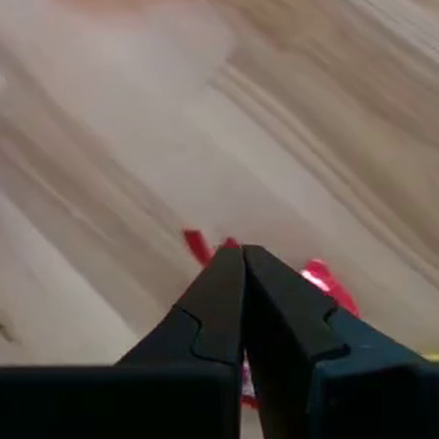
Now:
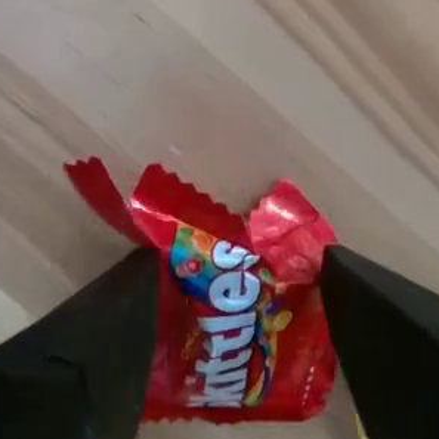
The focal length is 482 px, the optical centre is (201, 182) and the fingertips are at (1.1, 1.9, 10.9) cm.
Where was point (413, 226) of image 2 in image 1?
[391, 288]
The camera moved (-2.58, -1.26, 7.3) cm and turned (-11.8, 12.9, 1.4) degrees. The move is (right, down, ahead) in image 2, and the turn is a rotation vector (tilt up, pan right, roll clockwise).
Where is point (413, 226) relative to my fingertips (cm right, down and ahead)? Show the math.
In image 1: (391, 288)
Lens distortion: small
With the camera's turn undone = (391, 288) rotated by (11.8, -12.9, -1.4) degrees = (272, 181)
Shift in x = 272 - 413 = -141 px
Pixels from centre = 272 - 201 = 71 px
Depth = (focal length · move right - pixels from centre · move ahead) / shift = (482 · (-2.58) - 71 · 7.3) / (-141) = (-1243.56 - 518.3) / (-141) = -1761.86 / (-141) = 12.5 cm
Right of the camera = (x - centre x) · depth / focal length = (413 - 201) · 12.5 / 482 = 5.5 cm
Down from the camera = (y - centre y) · depth / focal length = (226 - 182) · 12.5 / 482 = 1.1 cm
From the fingertips = (right, down, depth) - fingertips = (5.5, 1.1, 12.5) - (1.1, 1.9, 10.9) = (4.4, -0.8, 1.6) cm
Between the fingers? no
